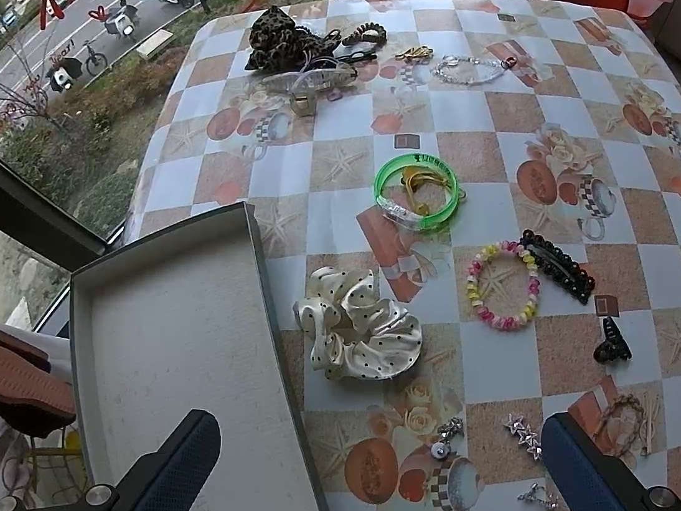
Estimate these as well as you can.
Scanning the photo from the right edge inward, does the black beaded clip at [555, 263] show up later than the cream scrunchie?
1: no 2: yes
1
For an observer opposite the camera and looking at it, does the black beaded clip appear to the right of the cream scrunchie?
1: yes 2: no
2
